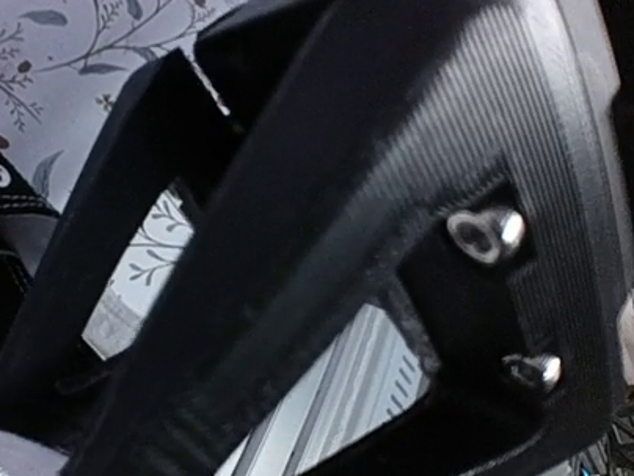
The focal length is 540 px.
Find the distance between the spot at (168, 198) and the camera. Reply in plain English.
From where the picture was taken, the spot at (168, 198) is about 25.4 cm away.

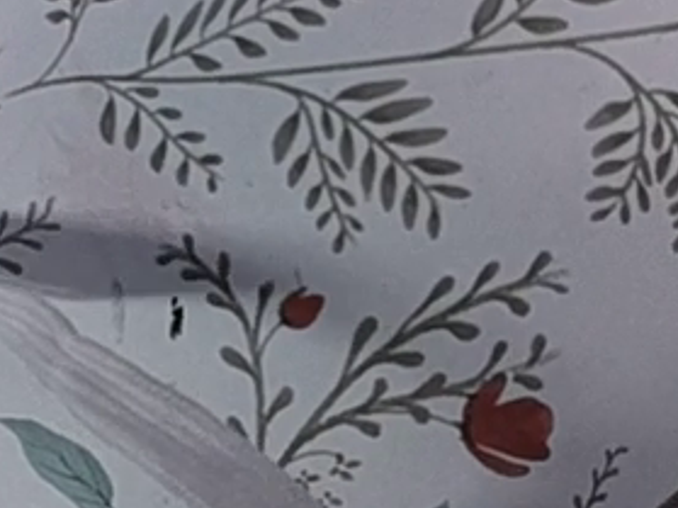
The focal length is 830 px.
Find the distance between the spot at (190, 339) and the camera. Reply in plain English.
From where the picture was taken, the spot at (190, 339) is about 12.0 cm away.

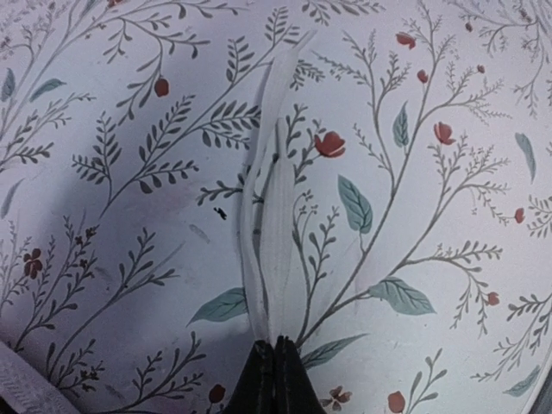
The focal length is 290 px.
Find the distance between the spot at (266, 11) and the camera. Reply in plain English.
From where the picture was taken, the spot at (266, 11) is about 13.3 cm away.

